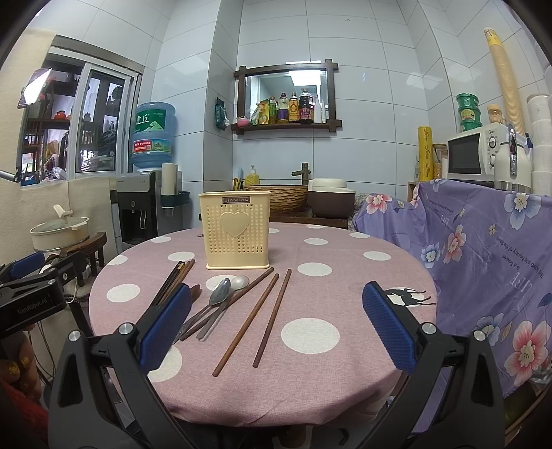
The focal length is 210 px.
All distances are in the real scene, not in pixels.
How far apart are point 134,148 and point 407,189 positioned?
5.807 feet

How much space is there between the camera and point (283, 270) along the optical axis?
1.404ft

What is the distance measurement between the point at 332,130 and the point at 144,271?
4.369ft

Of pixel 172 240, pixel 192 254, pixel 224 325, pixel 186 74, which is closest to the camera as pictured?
pixel 224 325

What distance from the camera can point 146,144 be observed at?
944 millimetres

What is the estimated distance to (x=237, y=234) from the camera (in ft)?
1.35

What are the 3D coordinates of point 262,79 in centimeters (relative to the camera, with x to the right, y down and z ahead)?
(-11.0, -109.0, 135.1)

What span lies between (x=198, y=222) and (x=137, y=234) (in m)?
0.39

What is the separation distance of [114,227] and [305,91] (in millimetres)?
1501

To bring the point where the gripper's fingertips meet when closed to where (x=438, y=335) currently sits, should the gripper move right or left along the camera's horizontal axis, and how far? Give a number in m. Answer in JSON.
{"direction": "right", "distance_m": 0.060}

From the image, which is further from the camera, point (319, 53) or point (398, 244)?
point (319, 53)

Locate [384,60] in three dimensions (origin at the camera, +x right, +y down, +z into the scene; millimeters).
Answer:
(817, -1224, 1094)

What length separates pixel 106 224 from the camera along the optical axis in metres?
0.95

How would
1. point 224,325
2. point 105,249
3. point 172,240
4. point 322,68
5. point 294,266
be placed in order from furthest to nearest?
point 322,68 > point 105,249 > point 172,240 > point 294,266 > point 224,325

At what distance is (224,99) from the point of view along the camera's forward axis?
1271mm

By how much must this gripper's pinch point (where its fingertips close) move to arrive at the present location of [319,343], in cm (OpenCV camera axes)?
(4.8, 10.2, 8.4)

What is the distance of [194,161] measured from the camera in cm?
115.2

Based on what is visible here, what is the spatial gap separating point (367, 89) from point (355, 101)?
0.466 ft

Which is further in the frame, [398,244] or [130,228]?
[130,228]

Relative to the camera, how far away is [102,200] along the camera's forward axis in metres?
0.91

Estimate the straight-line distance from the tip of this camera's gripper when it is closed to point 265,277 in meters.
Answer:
0.27

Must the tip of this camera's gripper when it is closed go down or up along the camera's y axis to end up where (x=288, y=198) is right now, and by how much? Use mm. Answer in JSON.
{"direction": "up", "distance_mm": 162}

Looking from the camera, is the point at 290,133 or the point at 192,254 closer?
the point at 192,254

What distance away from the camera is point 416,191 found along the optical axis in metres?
1.06

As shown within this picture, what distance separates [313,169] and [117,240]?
1366 mm

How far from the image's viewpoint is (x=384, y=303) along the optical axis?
8.4 centimetres

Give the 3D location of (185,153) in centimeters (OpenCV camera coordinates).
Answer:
(-54.8, -41.9, 115.5)
